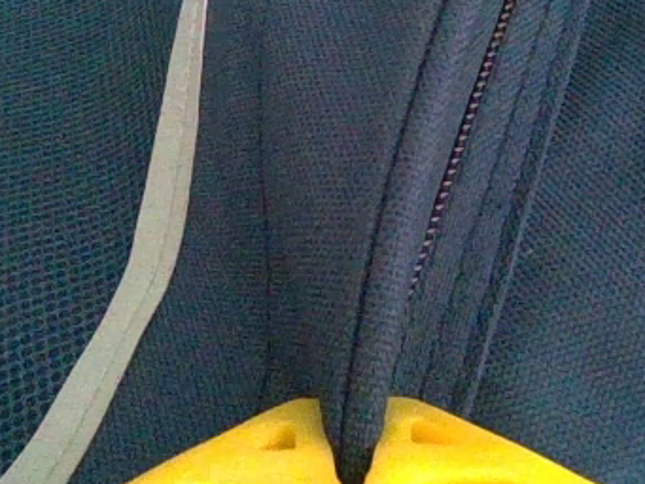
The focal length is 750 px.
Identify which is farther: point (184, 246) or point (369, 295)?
point (184, 246)

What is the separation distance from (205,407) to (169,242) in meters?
0.027

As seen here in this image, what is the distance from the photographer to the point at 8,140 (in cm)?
13.7

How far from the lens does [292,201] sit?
100 mm

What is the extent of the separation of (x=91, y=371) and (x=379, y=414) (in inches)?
2.19

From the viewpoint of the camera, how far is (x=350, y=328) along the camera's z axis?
0.273 feet

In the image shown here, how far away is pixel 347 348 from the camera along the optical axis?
0.272ft

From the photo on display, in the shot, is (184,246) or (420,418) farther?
(184,246)

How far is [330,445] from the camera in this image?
3.18 inches

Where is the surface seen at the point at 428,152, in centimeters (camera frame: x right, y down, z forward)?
(1.2, -1.0, 8.5)

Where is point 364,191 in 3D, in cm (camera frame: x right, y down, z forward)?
(0.5, -0.6, 8.8)

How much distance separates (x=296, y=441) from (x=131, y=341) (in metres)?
0.046

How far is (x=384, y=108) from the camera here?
0.090m

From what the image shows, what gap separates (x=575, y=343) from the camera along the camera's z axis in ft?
0.328

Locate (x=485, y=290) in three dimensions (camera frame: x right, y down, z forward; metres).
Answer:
(0.021, 0.006, 0.099)

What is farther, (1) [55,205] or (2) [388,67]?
(1) [55,205]

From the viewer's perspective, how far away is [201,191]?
0.396ft

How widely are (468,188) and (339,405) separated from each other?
31 mm

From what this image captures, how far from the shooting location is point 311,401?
0.304 feet

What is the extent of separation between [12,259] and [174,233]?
0.029m

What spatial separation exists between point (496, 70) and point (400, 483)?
0.051 meters
